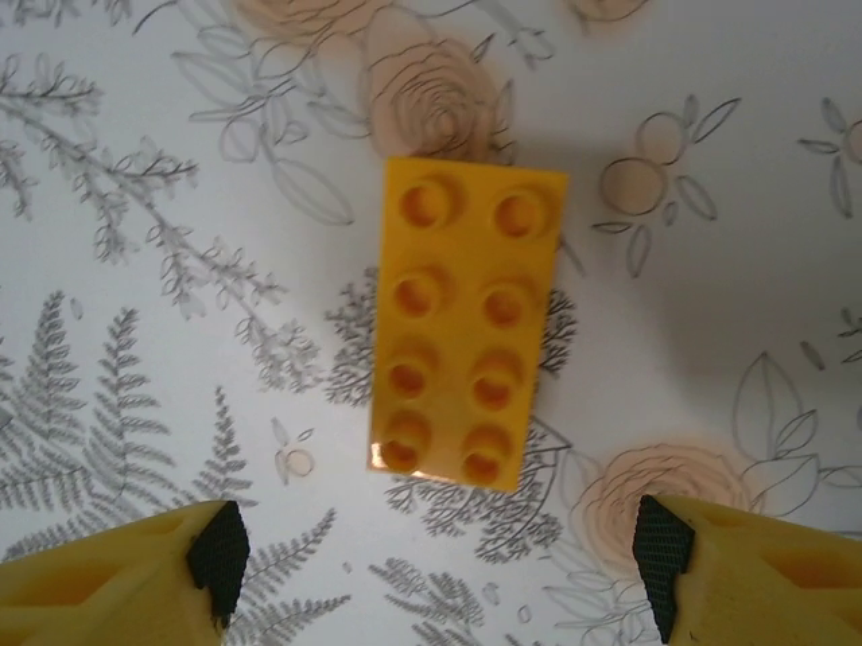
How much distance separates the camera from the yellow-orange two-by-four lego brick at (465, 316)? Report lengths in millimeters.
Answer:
96
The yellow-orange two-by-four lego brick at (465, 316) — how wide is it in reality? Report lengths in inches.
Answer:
1.2
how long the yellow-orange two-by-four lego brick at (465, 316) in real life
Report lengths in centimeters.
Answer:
6.2
